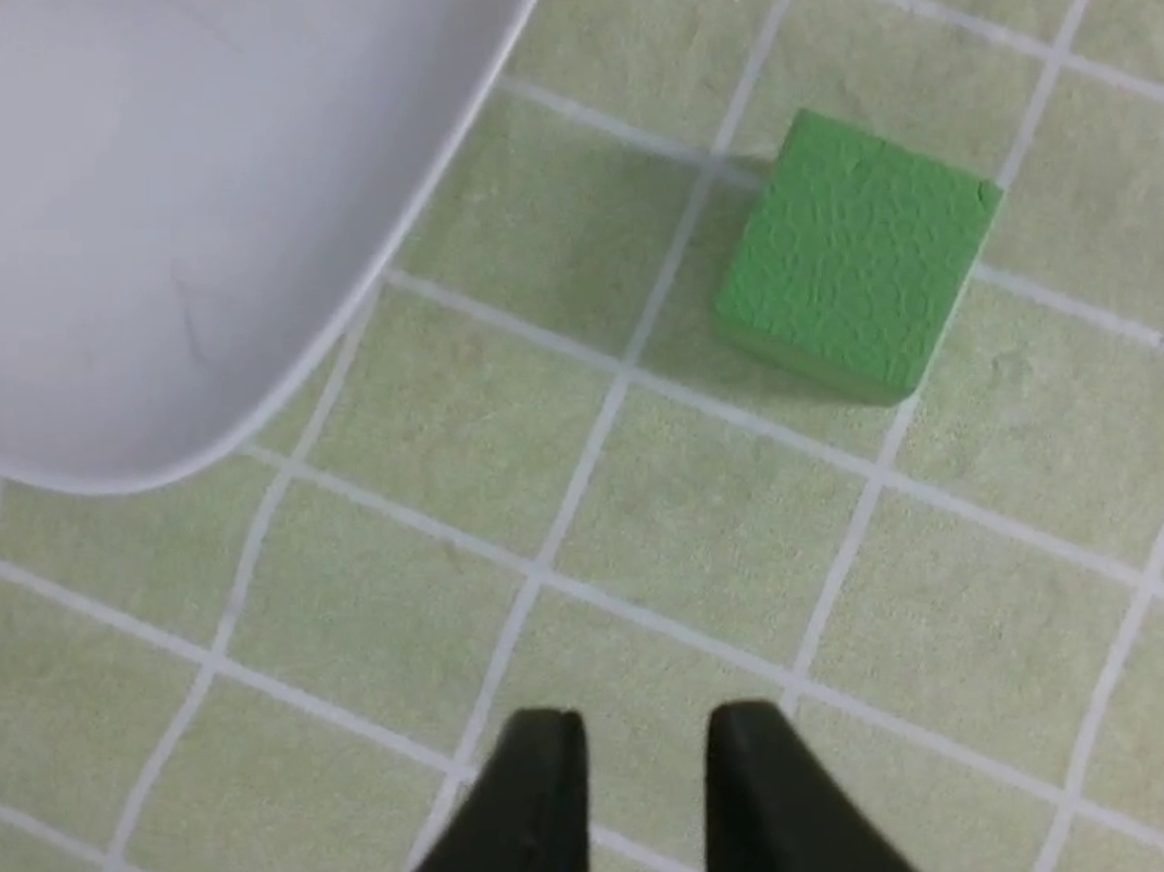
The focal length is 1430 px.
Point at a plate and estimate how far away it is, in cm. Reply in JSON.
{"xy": [5, 179], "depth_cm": 26.8}
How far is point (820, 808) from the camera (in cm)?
9.5
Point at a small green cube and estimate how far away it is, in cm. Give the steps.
Position in the image: (869, 223)
Edges: (750, 215), (954, 303)
Size in pixels = sqrt((954 - 750)**2 + (303 - 215)**2) = 222 px
Real size ~ 3.4 cm
Distance from the camera = focal length * real size / size in pixels = 1430 * 3.4 / 222 = 21.9 cm
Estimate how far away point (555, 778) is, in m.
0.10
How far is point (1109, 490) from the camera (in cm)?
25.0
